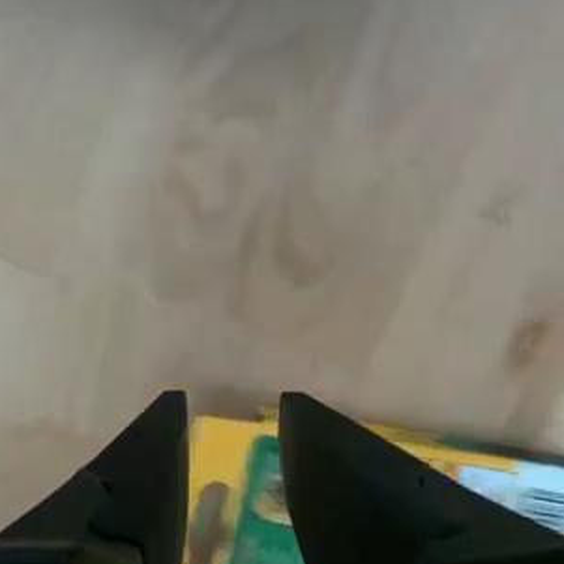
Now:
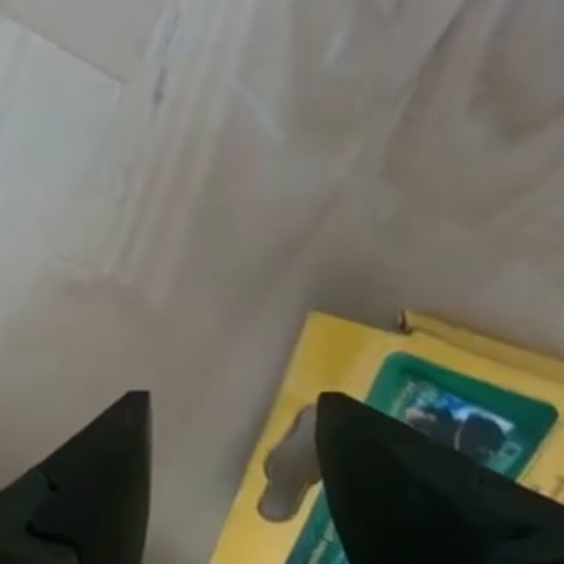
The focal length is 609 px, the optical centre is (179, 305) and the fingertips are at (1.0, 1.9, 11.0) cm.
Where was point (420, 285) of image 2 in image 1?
[265, 385]
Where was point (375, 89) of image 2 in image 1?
[212, 260]
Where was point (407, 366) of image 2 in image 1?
[266, 444]
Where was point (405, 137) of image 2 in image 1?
[237, 289]
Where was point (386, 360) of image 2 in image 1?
[252, 442]
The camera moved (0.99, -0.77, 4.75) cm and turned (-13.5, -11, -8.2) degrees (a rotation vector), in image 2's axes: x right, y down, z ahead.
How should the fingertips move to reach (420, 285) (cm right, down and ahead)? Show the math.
In image 1: (265, 385)
Lens distortion: small
With the camera's turn undone = (265, 385) rotated by (13.5, 11, 8.2) degrees = (386, 262)
Shift in x = 386 − 420 = -34 px
Pixels from centre = 386 − 179 = 207 px
Depth = (focal length × move right − pixels from centre × move ahead) ÷ shift = (609 × 0.99 − 207 × 4.75) ÷ (-34) = (602.91 − 983.25) ÷ (-34) = -380.34 ÷ (-34) = 11.2 cm
Right of the camera = (x − centre x) × depth ÷ focal length = (420 − 179) × 11.2 ÷ 609 = 4.4 cm
Down from the camera = (y − centre y) × depth ÷ focal length = (285 − 305) × 11.2 ÷ 609 = -0.4 cm
Offset = (right, down, depth) − fingertips = (4.4, -0.4, 11.2) − (1.0, 1.9, 11.0) = (3.4, -2.3, 0.2) cm
Between the fingers? no
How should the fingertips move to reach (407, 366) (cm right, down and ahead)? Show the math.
In image 1: (266, 444)
Lens distortion: small
With the camera's turn undone = (266, 444) rotated by (13.5, 11, 8.2) degrees = (375, 321)
Shift in y = 321 − 366 = -45 px
Pixels from centre = 321 − 305 = 16 px
Depth = (focal length × move down − pixels from centre × move ahead) ÷ shift = (609 × (-0.77) − 16 × 4.75) ÷ (-45) = (-468.93 − 76) ÷ (-45) = -544.93 ÷ (-45) = 12.1 cm
Right of the camera = (x − centre x) × depth ÷ focal length = (407 − 179) × 12.1 ÷ 609 = 4.5 cm
Down from the camera = (y − centre y) × depth ÷ focal length = (366 − 305) × 12.1 ÷ 609 = 1.2 cm
Offset = (right, down, depth) − fingertips = (4.5, 1.2, 12.1) − (1.0, 1.9, 11.0) = (3.5, -0.7, 1.1) cm
Between the fingers? maybe
